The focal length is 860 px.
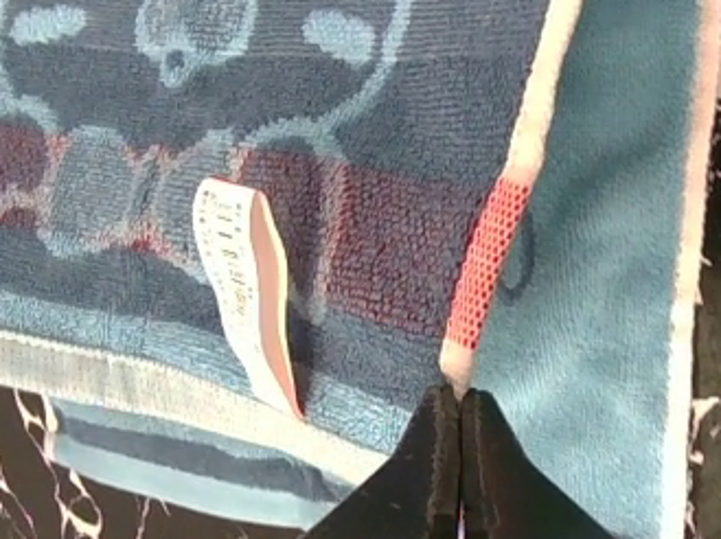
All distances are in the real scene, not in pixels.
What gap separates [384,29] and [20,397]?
0.243 meters

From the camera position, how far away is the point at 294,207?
7.60 inches

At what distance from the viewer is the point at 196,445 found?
0.303 metres

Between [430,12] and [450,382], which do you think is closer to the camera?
[450,382]

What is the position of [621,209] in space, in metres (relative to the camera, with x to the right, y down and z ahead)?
(0.063, -0.015, 0.201)

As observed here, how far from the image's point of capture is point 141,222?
22.1 cm

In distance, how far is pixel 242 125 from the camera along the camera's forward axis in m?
0.212

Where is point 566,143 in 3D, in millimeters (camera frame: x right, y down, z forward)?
(50, -30, 204)

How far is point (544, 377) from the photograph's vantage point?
0.222m

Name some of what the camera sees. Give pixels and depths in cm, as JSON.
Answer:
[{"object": "towel", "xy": [200, 29], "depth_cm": 22.9}]

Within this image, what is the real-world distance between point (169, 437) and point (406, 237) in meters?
0.168

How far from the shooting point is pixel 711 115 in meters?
0.186

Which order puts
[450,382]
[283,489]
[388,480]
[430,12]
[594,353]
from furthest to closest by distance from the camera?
[283,489], [594,353], [430,12], [450,382], [388,480]

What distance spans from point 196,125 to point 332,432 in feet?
0.292

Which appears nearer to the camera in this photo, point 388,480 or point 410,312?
point 388,480

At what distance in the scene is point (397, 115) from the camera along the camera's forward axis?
0.187m

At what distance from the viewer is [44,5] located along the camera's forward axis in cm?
25.7

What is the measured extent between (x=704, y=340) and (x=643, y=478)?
0.132 ft
